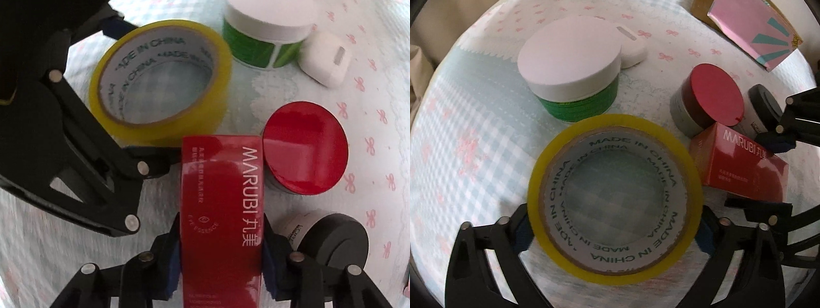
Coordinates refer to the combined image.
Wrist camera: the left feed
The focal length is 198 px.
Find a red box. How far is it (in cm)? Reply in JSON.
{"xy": [220, 223], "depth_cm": 8.9}
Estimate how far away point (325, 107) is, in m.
0.13
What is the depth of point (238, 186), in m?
0.09
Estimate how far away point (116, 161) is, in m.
0.08
